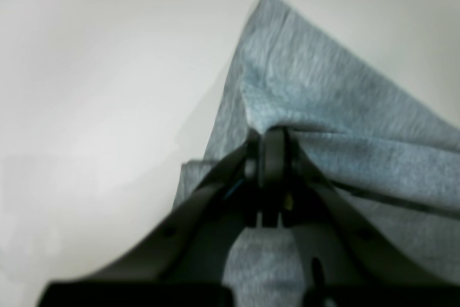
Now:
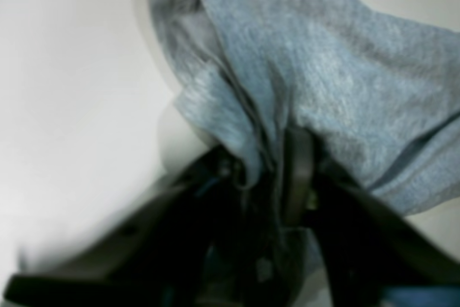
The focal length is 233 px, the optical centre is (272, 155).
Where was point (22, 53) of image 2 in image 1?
[141, 146]
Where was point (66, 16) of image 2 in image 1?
[168, 133]
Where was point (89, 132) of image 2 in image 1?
[152, 191]
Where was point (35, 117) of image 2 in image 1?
[132, 176]
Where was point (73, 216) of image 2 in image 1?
[125, 230]
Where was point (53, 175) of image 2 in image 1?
[126, 206]
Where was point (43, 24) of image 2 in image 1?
[156, 135]
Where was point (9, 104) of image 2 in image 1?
[125, 167]
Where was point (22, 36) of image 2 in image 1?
[144, 138]
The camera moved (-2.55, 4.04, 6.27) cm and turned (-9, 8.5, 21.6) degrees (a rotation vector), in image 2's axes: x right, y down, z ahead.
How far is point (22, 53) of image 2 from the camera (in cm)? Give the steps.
In image 1: (141, 146)
Lens distortion: too large to triangulate
Depth ≈ 7.3 cm
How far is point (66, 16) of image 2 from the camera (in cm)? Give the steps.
In image 1: (168, 133)
Lens distortion: too large to triangulate
Depth ≈ 7.7 cm
